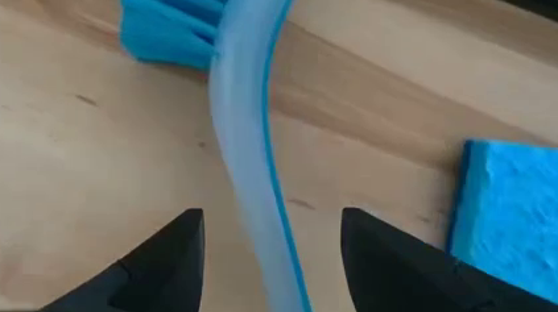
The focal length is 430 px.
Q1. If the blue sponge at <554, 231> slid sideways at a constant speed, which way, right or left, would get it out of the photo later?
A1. left

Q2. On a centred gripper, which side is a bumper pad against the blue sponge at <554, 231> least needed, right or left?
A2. left

